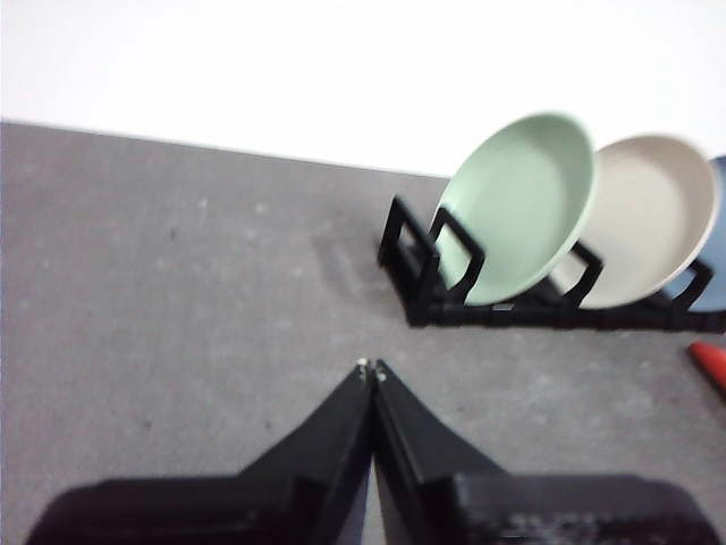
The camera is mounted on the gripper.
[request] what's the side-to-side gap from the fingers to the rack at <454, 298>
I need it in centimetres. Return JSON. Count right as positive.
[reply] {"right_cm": 7.8}
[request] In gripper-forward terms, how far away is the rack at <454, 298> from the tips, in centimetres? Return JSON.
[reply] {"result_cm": 33.0}
